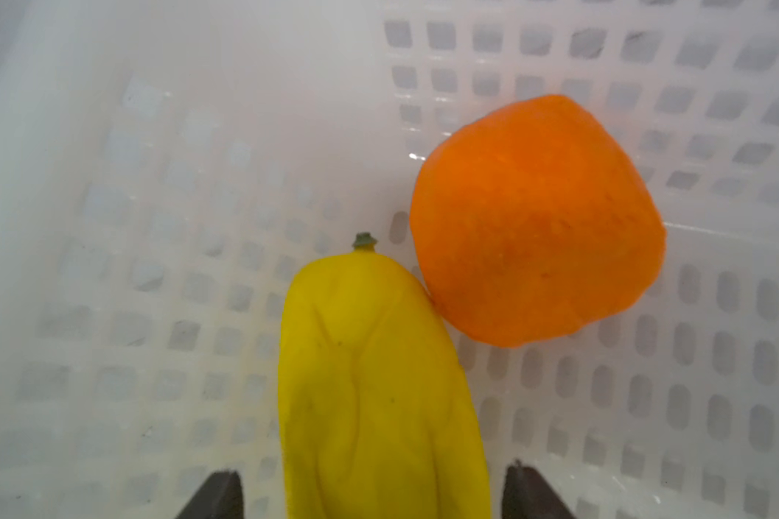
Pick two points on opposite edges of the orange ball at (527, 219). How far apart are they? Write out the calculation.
Physical size ≈ 5.0 cm
Opposite edges: (479, 119), (580, 328)
Apparent size = √((580 - 479)² + (328 - 119)²) = 232 px
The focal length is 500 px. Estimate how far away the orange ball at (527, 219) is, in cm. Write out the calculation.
Distance = focal length × physical size / apparent size = 500 × 5.0 / 232 = 10.8 cm
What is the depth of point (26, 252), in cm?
8.1
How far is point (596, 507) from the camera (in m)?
0.134
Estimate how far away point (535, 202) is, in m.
0.103
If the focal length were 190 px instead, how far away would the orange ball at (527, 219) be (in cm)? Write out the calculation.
Distance = focal length × physical size / apparent size = 190 × 5.0 / 232 = 4.1 cm
